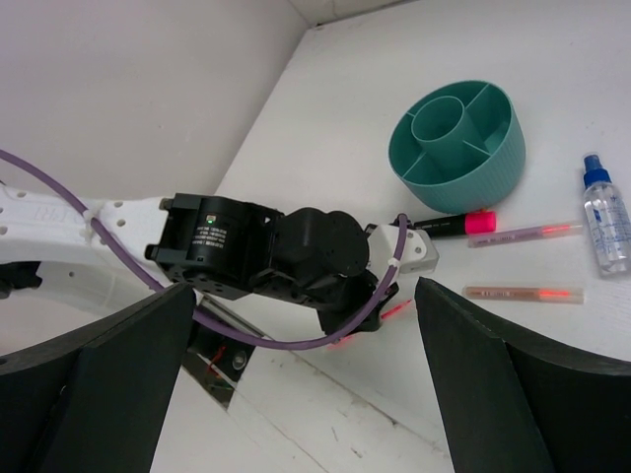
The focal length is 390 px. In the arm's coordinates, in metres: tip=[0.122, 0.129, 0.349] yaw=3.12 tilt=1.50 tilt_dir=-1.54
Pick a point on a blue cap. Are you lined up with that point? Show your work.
Blue cap: pixel (596, 172)
Going straight down, the gripper lands at: (522, 416)
Gap right in the image: about 0.141 m
Gap up in the image: about 0.211 m
Image right, in the arm's axes = (cos(yaw), sin(yaw)) = (cos(3.12), sin(3.12)) = (-1.000, 0.022)
Image up, in the arm's axes = (-sin(yaw), cos(yaw)) = (-0.022, -1.000)
Move = gap right * image right + gap up * image up = 0.141 * (-1.000, 0.022) + 0.211 * (-0.022, -1.000) = (-0.146, -0.208) m
Target = tip + move = (0.122, 0.129) + (-0.146, -0.208) = (-0.024, -0.079) m
Distance to move = sqrt((-0.146)^2 + (-0.208)^2) = 0.254 m
Lined up (within 0.02 m)? 0.254 >= 0.02, so no
